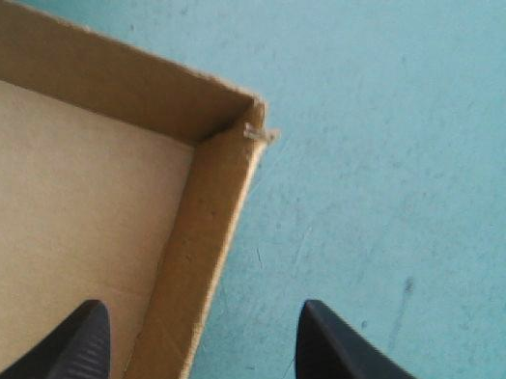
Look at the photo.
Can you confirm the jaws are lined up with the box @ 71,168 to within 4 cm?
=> no
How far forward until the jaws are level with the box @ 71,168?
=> 153 mm
